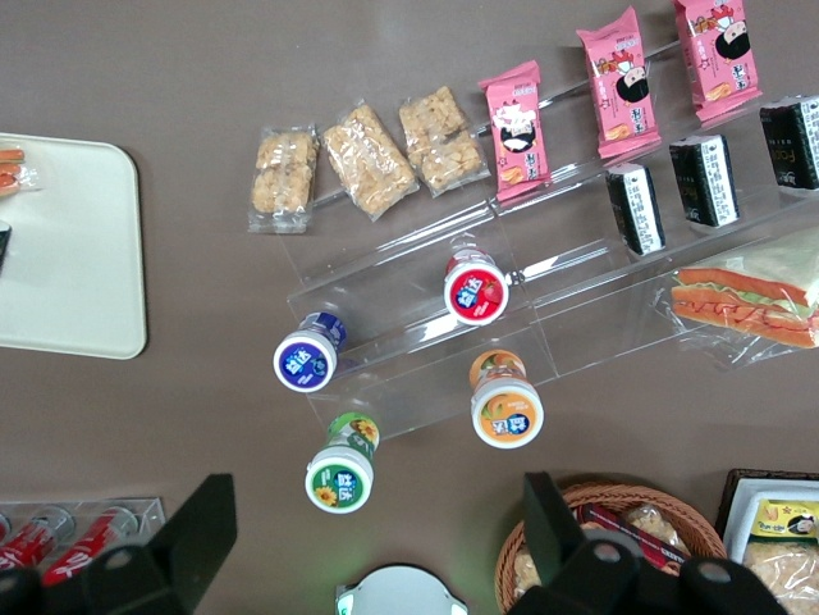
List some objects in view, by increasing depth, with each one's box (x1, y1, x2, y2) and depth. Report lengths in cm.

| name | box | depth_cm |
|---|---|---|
| packaged sandwich | [672, 227, 819, 348] | 34.8 |
| pink snack packet | [673, 0, 763, 122] | 45.1 |
| pink snack packet | [577, 6, 662, 158] | 46.6 |
| pink snack packet | [479, 60, 550, 201] | 47.4 |
| clear acrylic display stand | [280, 44, 819, 438] | 58.4 |
| brown wicker basket | [495, 483, 727, 615] | 61.1 |
| white tray | [0, 133, 146, 360] | 61.6 |
| red soda can | [0, 506, 76, 570] | 67.8 |
| clear acrylic display stand | [0, 498, 166, 573] | 69.4 |

